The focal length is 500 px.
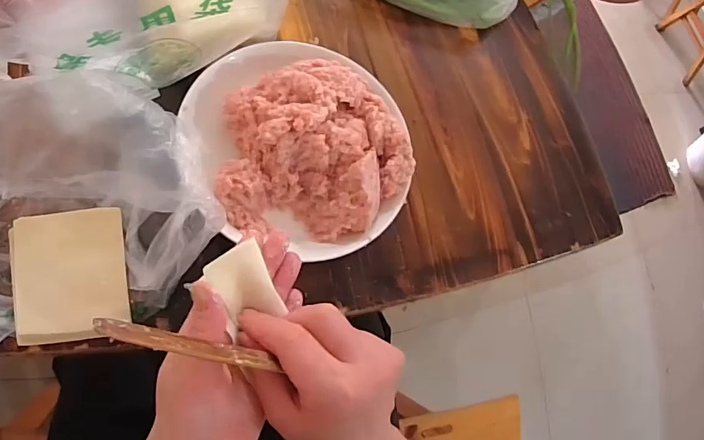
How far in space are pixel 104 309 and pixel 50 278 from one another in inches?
1.97

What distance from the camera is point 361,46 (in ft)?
1.61

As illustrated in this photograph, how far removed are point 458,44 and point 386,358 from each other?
1.270ft

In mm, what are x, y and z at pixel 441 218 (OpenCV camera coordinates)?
(84, 0, 456)

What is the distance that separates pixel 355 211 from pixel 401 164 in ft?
0.18

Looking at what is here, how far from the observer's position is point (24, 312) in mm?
308

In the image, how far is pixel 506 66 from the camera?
555mm

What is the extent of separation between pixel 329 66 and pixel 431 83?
0.475ft

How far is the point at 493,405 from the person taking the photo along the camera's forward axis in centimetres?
77.7

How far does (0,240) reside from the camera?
323mm

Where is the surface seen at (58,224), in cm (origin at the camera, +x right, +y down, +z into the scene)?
(-22.6, 0.8, 33.7)

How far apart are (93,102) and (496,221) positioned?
37.7 cm

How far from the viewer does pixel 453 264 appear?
0.44 m

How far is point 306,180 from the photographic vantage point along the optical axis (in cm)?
39.7

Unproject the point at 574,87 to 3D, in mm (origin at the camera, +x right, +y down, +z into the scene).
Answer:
(382, -201, 744)

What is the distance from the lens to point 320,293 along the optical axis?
397 millimetres

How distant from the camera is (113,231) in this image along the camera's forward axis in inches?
13.78
